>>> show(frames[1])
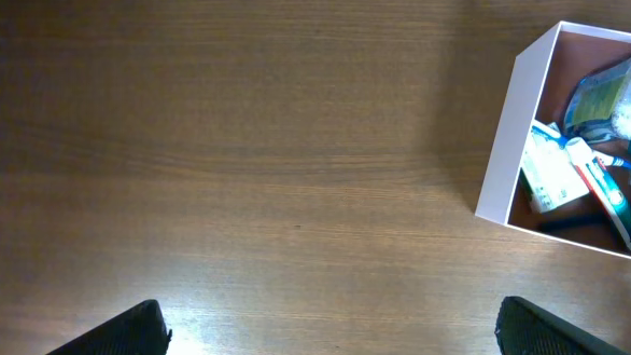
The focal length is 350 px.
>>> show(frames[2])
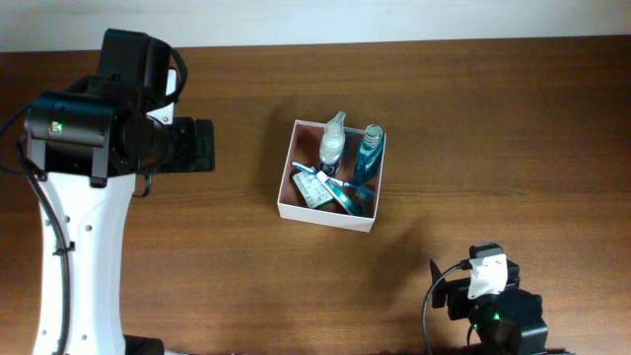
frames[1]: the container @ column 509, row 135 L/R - Right.
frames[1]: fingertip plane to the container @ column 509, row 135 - 28.0 centimeters.
